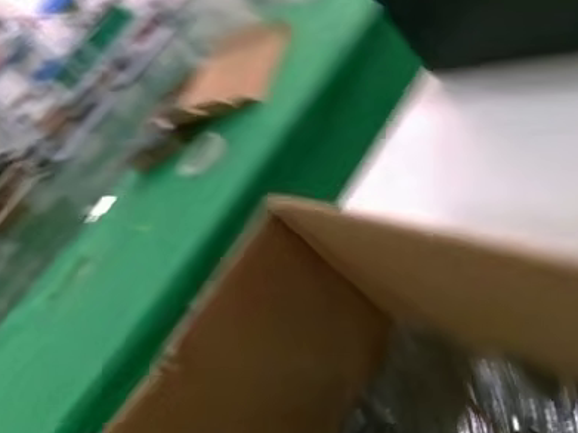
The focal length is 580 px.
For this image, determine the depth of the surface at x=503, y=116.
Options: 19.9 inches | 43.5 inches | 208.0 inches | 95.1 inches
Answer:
19.9 inches
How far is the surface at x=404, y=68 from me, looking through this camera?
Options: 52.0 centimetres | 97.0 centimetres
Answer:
97.0 centimetres
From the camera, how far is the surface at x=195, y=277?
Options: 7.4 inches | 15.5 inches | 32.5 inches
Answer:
32.5 inches
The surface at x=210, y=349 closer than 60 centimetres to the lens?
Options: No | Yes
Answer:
Yes
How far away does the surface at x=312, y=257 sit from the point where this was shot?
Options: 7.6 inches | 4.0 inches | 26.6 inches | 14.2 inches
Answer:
14.2 inches
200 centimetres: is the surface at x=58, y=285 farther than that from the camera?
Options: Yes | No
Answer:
No
